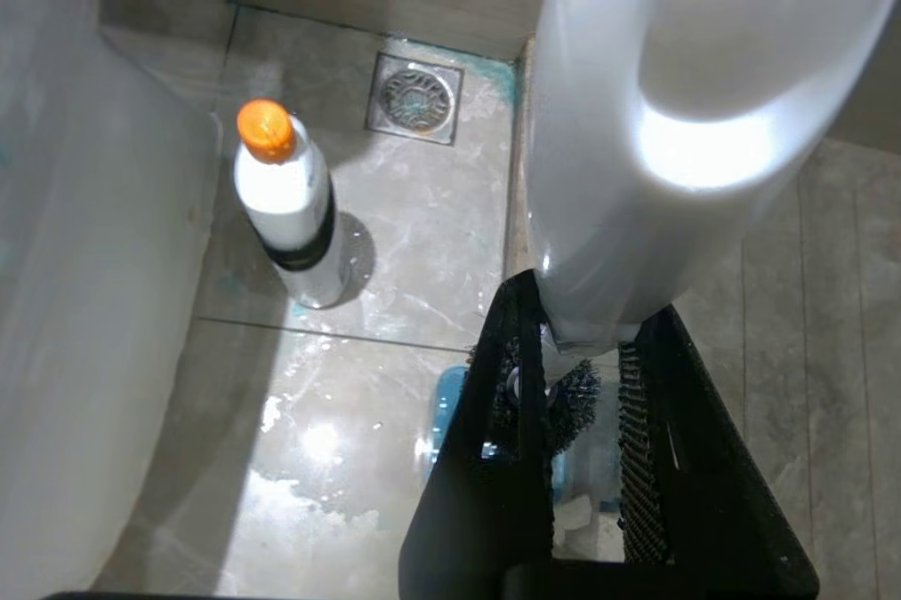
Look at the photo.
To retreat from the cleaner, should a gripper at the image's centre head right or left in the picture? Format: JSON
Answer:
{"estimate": "right"}
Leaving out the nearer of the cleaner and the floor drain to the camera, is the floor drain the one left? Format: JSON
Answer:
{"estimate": "yes"}
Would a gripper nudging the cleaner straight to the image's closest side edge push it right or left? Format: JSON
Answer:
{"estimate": "left"}
